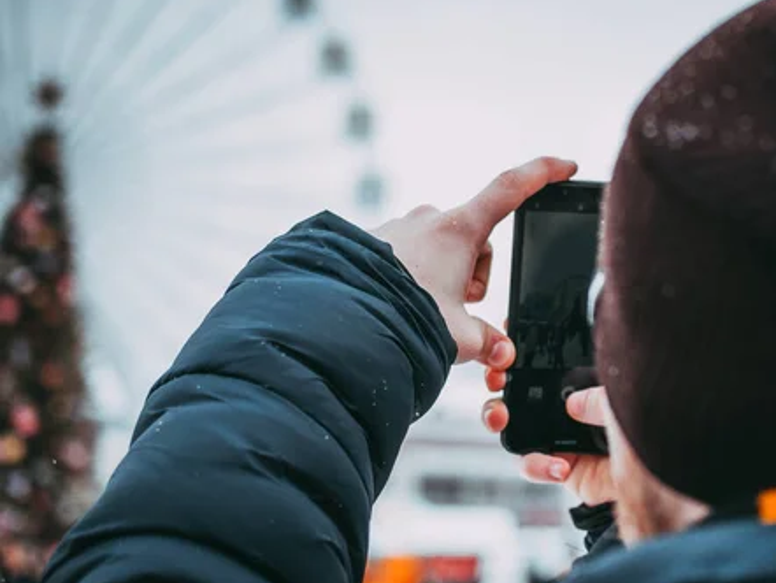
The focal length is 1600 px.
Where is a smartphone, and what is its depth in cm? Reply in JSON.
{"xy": [552, 318], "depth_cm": 94.0}
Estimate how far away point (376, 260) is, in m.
0.809
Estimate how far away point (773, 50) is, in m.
0.611
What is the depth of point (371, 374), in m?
0.770
